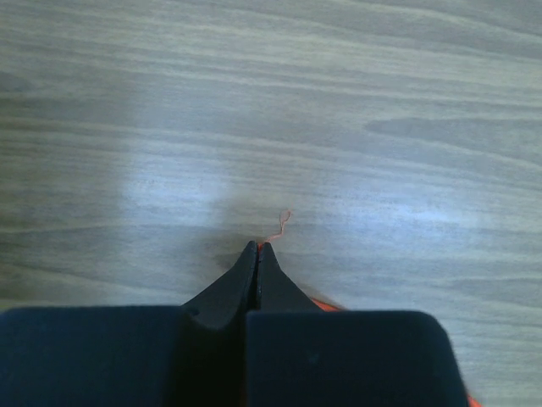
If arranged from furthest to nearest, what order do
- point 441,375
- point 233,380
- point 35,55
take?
point 35,55 → point 233,380 → point 441,375

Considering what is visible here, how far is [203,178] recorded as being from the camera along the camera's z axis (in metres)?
0.15

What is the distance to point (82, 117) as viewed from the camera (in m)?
0.14

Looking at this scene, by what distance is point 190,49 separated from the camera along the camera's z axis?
14.3 centimetres

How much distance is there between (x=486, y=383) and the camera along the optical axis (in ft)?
0.55

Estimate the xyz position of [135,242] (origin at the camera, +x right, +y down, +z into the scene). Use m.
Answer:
(-0.062, 0.016, 0.149)

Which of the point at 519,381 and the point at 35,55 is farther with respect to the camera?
the point at 519,381

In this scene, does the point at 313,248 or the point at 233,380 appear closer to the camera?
the point at 233,380

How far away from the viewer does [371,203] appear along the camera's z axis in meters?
0.15

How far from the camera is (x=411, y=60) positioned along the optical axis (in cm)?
14.9

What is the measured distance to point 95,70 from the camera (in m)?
0.14

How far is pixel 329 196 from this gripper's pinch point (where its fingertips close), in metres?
0.04

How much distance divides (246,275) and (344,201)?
0.228 ft

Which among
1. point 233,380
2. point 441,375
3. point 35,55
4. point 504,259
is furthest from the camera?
point 504,259

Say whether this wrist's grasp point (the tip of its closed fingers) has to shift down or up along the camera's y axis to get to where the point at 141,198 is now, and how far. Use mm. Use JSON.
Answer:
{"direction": "up", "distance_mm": 23}

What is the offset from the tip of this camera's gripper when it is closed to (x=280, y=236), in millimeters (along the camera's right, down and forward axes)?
(10, -6, 4)

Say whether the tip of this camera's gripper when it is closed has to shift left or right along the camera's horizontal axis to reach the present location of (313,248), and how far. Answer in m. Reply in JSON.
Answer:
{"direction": "right", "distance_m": 0.025}

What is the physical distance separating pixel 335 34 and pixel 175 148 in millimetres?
87

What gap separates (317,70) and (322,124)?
0.02 metres

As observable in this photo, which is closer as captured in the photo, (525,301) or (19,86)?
(19,86)

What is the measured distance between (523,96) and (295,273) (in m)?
0.14

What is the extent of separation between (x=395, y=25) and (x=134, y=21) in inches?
4.53

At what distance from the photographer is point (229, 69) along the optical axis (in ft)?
0.48

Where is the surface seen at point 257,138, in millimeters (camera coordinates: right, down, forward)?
(-7, -31, 148)

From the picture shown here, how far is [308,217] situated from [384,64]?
7.7 cm

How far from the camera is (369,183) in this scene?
15.3 centimetres

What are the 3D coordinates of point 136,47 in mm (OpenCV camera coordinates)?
(-59, -69, 142)
